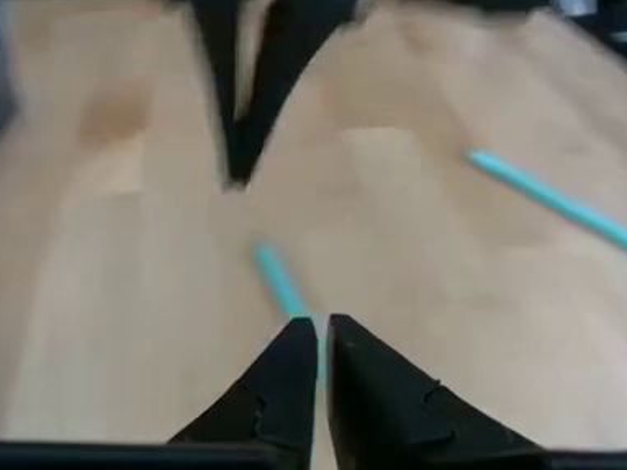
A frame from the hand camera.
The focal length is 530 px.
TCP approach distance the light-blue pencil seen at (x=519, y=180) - 23 centimeters
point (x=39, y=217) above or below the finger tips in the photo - Above
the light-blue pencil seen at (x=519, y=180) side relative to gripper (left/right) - Right
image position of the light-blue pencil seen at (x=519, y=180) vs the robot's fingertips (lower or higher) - Higher
